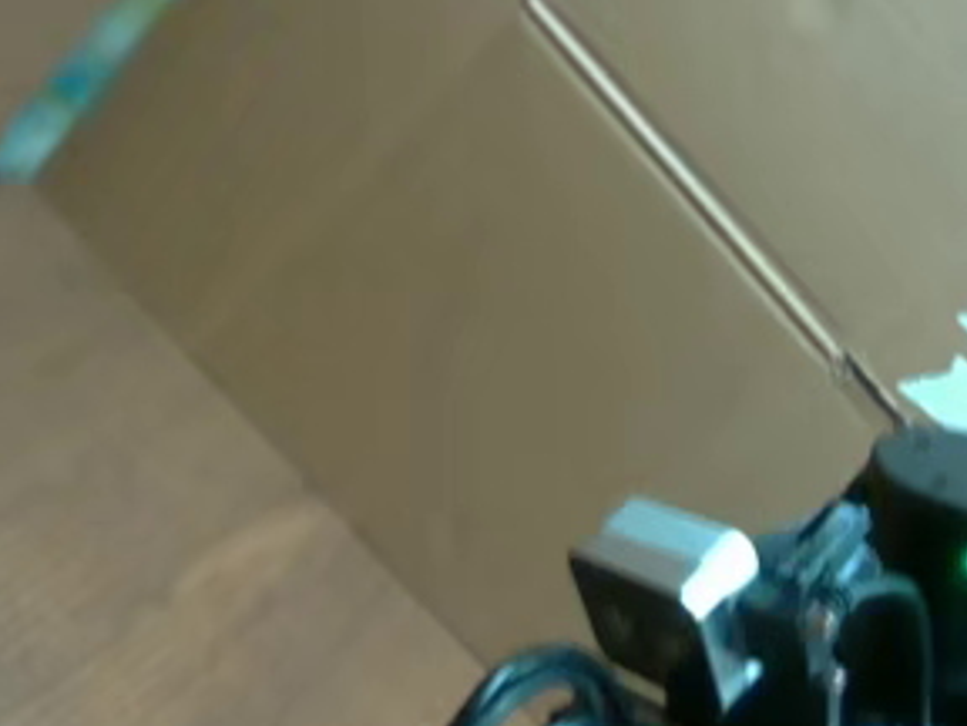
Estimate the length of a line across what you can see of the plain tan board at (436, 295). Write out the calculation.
Actual size ≈ 41.8 cm
Edges: (275, 443), (620, 128)
Size in pixels = √((620 - 275)² + (443 - 128)²) = 467 px
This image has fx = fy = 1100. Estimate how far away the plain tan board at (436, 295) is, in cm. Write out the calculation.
Distance from the camera = focal length · actual size / size in pixels = 1100 · 41.8 / 467 = 98.5 cm
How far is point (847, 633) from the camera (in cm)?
30.1
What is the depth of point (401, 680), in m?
0.93
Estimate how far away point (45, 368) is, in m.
0.85
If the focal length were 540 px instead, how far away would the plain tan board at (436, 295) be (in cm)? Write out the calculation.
Distance from the camera = focal length · actual size / size in pixels = 540 · 41.8 / 467 = 48.3 cm
